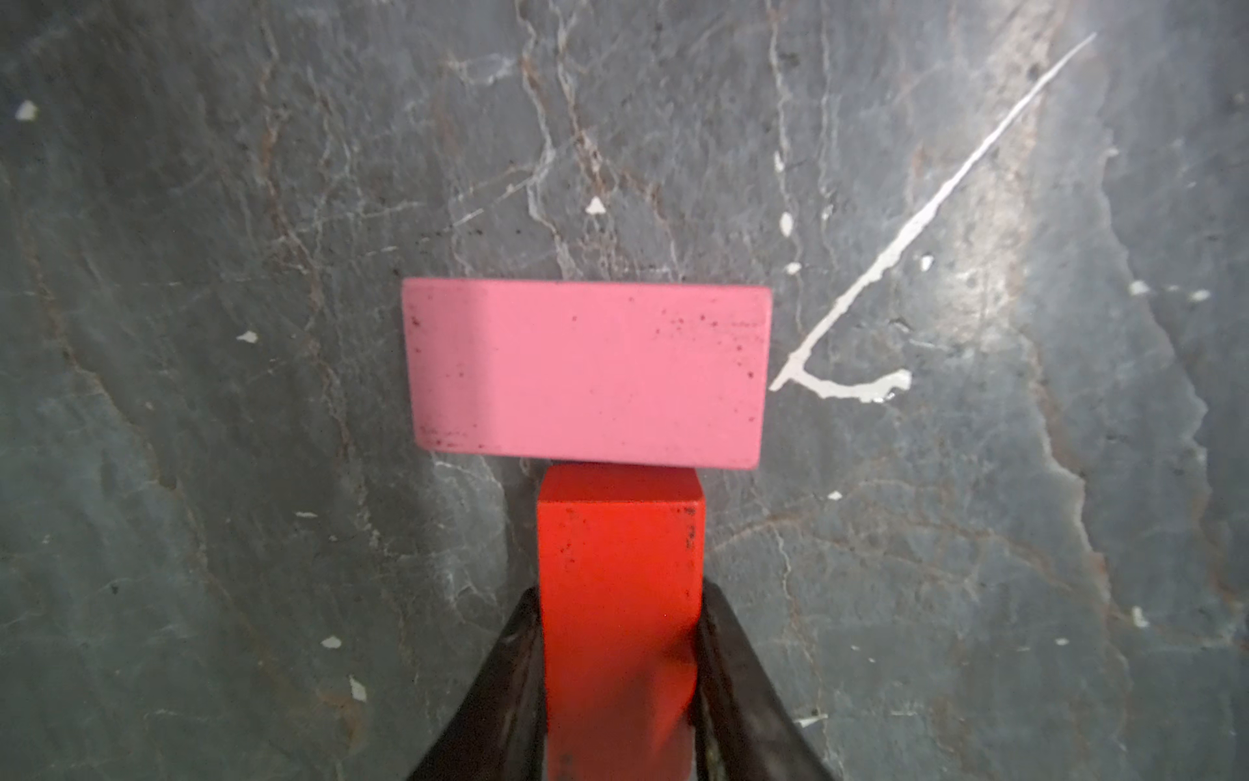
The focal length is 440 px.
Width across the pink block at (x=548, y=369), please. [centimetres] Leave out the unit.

2.8

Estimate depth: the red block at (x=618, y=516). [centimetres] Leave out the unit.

7.4

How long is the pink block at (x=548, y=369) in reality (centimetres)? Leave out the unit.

5.9

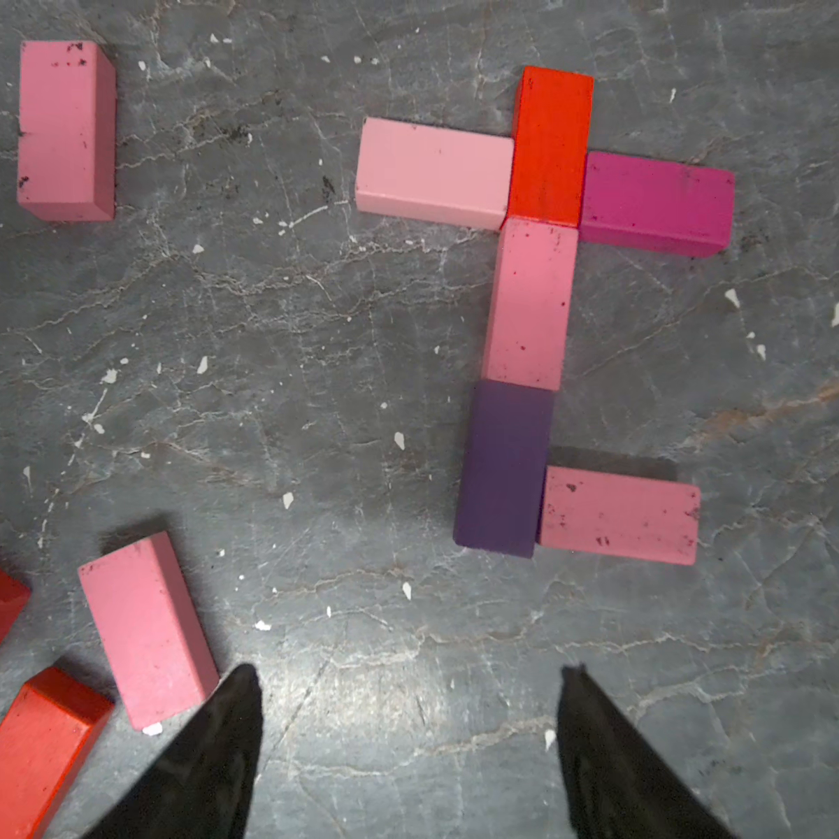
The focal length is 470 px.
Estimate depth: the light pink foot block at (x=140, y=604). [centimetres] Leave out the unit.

17.3

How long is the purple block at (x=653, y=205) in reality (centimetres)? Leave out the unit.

6.0

